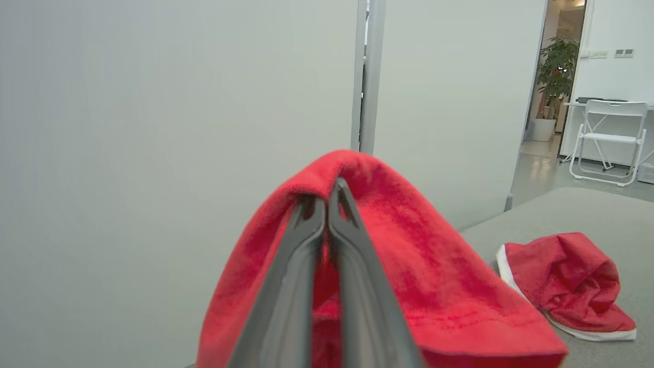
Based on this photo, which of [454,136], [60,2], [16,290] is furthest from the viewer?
[454,136]

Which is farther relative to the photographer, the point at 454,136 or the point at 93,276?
the point at 454,136

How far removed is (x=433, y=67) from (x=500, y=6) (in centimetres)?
40.5

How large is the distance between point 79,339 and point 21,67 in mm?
451

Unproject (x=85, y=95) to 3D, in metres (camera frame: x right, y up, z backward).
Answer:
(-0.356, 0.130, -0.390)

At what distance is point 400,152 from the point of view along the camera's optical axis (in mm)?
846

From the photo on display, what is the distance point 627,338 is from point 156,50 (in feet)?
2.575

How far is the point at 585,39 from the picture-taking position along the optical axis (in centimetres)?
308.3

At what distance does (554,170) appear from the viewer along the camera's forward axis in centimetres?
314.8

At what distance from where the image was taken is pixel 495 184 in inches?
49.87

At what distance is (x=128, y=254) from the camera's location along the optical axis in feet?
1.592

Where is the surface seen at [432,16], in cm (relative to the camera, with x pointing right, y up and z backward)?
(29.4, 46.6, -77.1)

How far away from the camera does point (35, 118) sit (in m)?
0.363

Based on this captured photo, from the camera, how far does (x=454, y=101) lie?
36.78 inches

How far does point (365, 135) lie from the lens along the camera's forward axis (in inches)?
29.80

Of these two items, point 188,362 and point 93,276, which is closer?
point 93,276

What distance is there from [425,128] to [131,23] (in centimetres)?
77.6

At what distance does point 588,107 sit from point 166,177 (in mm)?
3920

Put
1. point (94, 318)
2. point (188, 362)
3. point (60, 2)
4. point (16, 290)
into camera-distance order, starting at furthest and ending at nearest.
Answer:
point (188, 362)
point (94, 318)
point (16, 290)
point (60, 2)

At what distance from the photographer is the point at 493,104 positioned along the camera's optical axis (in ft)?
3.548

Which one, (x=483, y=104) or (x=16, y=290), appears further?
(x=483, y=104)

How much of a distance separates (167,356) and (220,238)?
0.272 meters

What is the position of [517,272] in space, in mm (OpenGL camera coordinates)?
(288, -134, -438)
